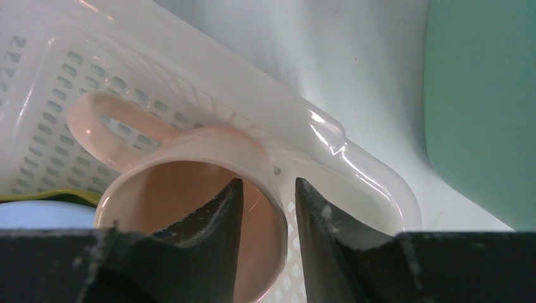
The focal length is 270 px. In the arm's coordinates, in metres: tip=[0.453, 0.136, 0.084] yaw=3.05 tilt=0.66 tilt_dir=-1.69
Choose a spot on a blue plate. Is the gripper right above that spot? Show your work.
Blue plate: pixel (31, 218)
Going straight down, the gripper lands at: (269, 183)
Gap right in the picture ≈ -0.151 m
Gap up in the picture ≈ -0.029 m
Picture right, in the arm's axes = (cos(yaw), sin(yaw)) = (cos(3.05), sin(3.05)) = (-0.996, 0.091)
Picture up, in the arm's axes = (-sin(yaw), cos(yaw)) = (-0.091, -0.996)
Move = gap right × picture right + gap up × picture up = -0.151 × (-0.996, 0.091) + (-0.029) × (-0.091, -0.996) = (0.153, 0.015) m
New position = tip + move = (0.453, 0.136) + (0.153, 0.015) = (0.606, 0.151) m
Length of the move = √(0.153² + 0.015²) = 0.154 m
Lined up (within 0.02 m)? 0.154 ≥ 0.02, so no
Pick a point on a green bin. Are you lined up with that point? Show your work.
Green bin: pixel (480, 95)
Going straight down, the gripper lands at: (269, 183)
Gap right in the picture ≈ 0.115 m
Gap up in the picture ≈ 0.048 m
Picture right, in the arm's axes = (cos(yaw), sin(yaw)) = (cos(3.05), sin(3.05)) = (-0.996, 0.091)
Picture up, in the arm's axes = (-sin(yaw), cos(yaw)) = (-0.091, -0.996)
Move = gap right × picture right + gap up × picture up = 0.115 × (-0.996, 0.091) + 0.048 × (-0.091, -0.996) = (-0.119, -0.037) m
New position = tip + move = (0.453, 0.136) + (-0.119, -0.037) = (0.334, 0.099) m
Length of the move = √((-0.119)² + (-0.037)²) = 0.125 m
Lined up (within 0.02 m)? 0.125 ≥ 0.02, so no
